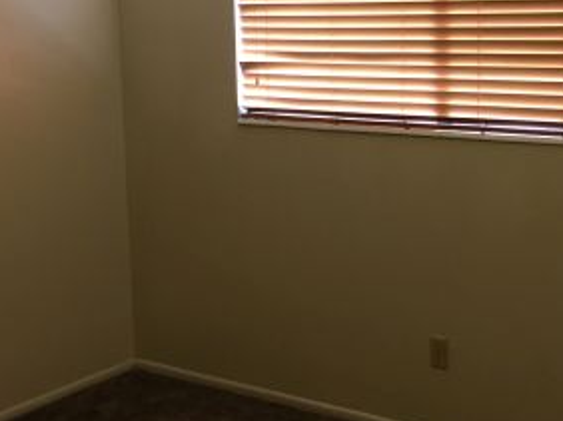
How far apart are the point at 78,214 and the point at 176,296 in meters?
0.54

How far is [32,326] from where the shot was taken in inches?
161

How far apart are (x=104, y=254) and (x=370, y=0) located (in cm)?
162

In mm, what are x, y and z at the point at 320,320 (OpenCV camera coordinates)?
(151, 420, 3904)

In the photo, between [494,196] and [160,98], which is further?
[160,98]

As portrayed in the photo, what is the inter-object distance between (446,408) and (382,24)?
54.6 inches

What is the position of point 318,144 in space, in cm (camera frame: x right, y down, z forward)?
(14, -25, 377)

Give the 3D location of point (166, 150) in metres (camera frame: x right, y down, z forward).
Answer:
(-0.47, -0.25, 4.22)

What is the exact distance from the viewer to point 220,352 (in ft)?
13.9

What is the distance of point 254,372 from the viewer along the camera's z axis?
4.14 meters

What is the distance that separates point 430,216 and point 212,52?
3.69ft

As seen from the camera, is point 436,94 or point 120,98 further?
point 120,98

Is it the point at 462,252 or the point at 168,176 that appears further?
the point at 168,176

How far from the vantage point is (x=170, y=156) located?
4211 mm

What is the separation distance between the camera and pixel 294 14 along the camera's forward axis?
376cm

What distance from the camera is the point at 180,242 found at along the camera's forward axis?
4263mm

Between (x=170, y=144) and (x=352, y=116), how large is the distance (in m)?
0.89

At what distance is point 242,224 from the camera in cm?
406

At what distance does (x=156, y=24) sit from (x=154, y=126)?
42 centimetres

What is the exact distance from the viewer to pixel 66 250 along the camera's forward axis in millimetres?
4186

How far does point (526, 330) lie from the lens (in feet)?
11.1
